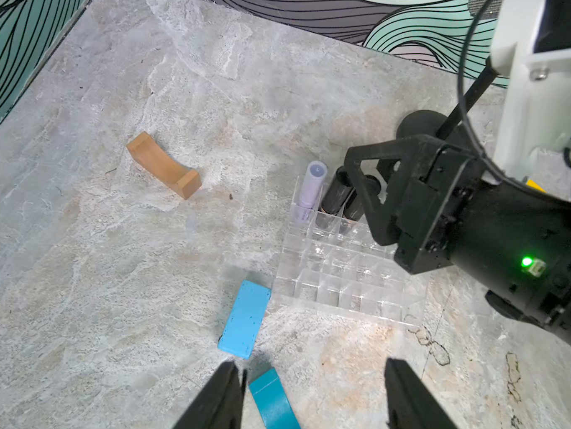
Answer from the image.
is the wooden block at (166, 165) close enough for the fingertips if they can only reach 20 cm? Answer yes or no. No.
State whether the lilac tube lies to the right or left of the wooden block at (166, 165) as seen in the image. Right.
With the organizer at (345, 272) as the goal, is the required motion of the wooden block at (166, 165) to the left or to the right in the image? Right.
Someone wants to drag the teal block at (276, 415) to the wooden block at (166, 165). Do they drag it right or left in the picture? Left.
